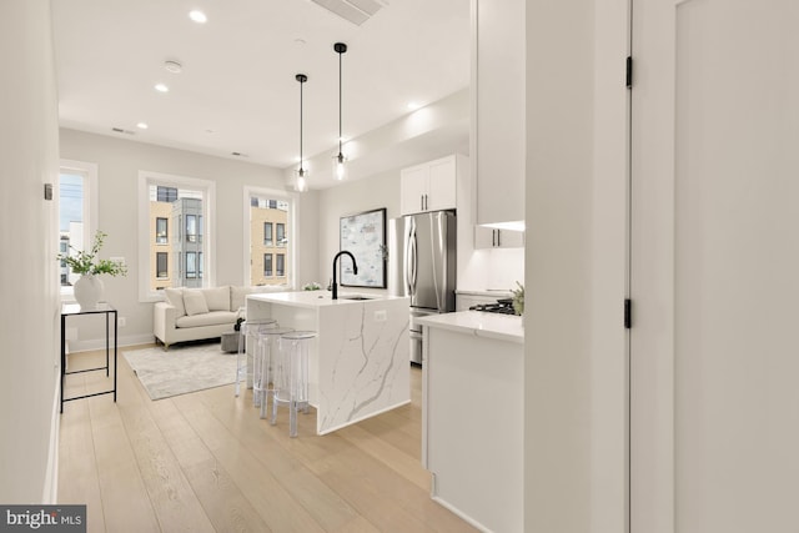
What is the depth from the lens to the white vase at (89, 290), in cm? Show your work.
Edge pixels: (88, 273), (88, 311)
True size parallel to the image plane: about 32.7 cm
Size in the image = 311 - 273 = 38 px
Focal length: about 370 px
Depth = focal length * true size / size in the image = 370 * 32.7 / 38 = 318.4 cm
